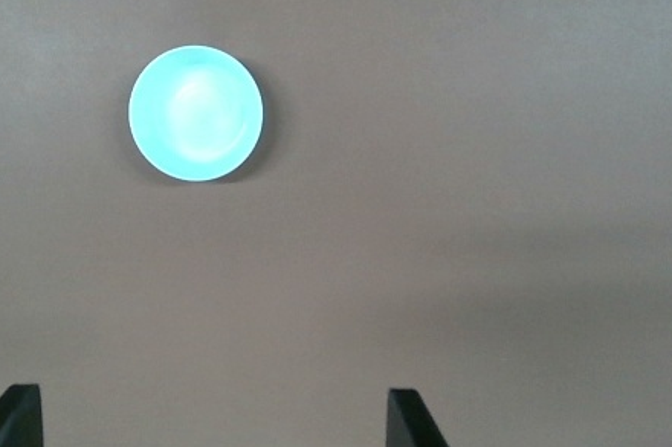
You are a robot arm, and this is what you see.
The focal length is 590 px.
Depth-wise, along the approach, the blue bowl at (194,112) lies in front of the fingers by 16.3 inches.
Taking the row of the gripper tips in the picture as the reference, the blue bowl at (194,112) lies above it.
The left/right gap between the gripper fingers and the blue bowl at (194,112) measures 1.8 inches to the left.
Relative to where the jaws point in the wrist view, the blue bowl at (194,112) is 3.3 inches up.
